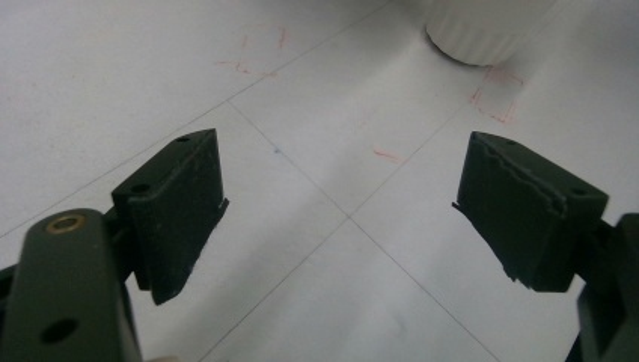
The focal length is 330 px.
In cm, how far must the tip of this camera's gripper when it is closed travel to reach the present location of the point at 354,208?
5.5

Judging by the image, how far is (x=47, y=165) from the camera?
14.9 cm

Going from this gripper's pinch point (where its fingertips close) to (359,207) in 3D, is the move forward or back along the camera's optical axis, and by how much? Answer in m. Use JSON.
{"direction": "forward", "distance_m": 0.052}

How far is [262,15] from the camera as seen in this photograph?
0.704 ft

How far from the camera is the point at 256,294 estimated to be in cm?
13.4

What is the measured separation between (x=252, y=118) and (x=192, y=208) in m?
0.097

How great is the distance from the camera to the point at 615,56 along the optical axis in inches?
9.50

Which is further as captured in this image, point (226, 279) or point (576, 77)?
point (576, 77)

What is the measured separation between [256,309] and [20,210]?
0.109m

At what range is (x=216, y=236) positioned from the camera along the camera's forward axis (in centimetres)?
14.4

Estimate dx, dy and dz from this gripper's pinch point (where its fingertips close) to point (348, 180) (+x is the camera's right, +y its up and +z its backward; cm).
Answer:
(1.0, -0.4, -5.8)

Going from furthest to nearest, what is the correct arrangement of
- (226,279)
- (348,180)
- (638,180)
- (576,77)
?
(576,77) > (638,180) > (348,180) > (226,279)

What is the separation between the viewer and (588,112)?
211 mm

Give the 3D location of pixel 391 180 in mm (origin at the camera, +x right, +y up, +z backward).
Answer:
(37, 1, -169)

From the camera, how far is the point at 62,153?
5.99 inches

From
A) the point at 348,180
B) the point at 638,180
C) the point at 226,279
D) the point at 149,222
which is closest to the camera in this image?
the point at 149,222

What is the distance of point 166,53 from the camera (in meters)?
0.190

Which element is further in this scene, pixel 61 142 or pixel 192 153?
pixel 61 142

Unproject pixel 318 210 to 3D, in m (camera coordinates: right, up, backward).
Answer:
(0.000, -0.014, -0.156)

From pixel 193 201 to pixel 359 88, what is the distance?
0.137m

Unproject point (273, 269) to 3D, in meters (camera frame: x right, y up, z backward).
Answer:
(-0.020, -0.038, -0.140)

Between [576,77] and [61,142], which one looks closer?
[61,142]

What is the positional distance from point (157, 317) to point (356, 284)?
0.265 feet

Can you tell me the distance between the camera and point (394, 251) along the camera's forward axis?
151 millimetres

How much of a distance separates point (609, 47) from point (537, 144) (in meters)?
0.131

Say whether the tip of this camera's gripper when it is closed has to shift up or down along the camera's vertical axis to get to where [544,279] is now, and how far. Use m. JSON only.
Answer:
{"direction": "down", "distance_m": 0.027}

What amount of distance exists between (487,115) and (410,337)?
0.454ft
